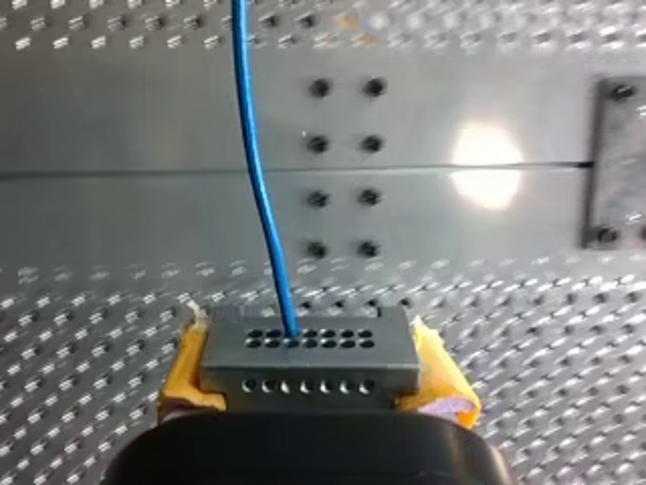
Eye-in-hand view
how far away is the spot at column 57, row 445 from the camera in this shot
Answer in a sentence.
That's 36.2 centimeters.
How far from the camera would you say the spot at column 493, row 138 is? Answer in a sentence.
It's about 35.5 centimeters away.
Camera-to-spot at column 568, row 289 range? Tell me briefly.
37.6 centimeters or so.
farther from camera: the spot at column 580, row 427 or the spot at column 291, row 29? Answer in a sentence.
The spot at column 580, row 427 is the more distant one.
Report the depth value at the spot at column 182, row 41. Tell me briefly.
Approximately 33.1 centimeters.
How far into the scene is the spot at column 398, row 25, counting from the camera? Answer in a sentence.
It's roughly 33.9 centimeters from the lens.
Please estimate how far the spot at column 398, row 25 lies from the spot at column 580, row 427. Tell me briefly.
Roughly 27.3 centimeters in a straight line.
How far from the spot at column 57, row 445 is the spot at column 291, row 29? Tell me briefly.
Roughly 28.1 centimeters in a straight line.
